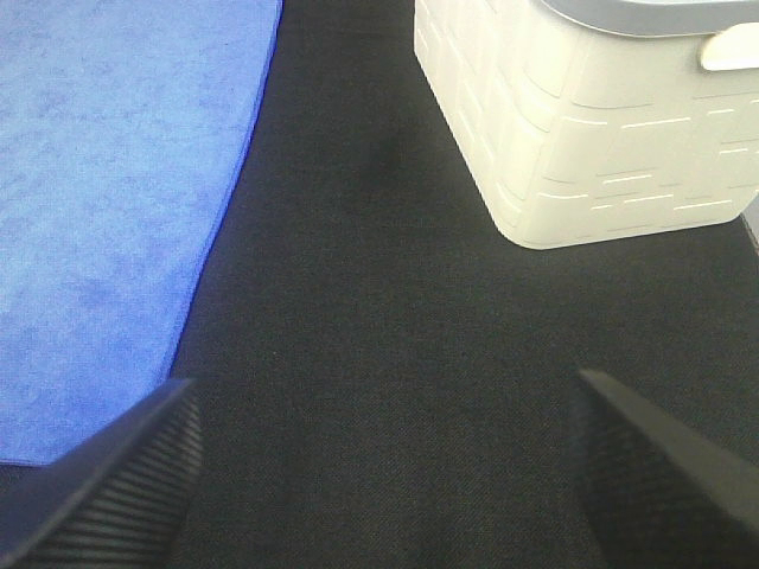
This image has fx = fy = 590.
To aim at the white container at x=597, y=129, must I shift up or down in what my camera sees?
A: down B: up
B
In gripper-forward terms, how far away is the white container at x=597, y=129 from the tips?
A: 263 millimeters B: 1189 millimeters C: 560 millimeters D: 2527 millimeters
A
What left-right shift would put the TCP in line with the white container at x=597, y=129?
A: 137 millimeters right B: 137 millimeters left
A
